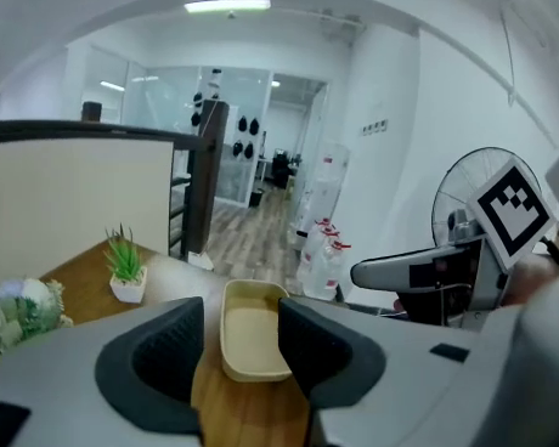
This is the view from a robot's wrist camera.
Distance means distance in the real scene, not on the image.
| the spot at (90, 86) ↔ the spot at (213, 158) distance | 114.9 inches |
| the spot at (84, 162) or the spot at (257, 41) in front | the spot at (84, 162) |
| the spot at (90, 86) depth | 55.0 inches |
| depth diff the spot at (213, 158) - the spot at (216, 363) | 34.4 inches |
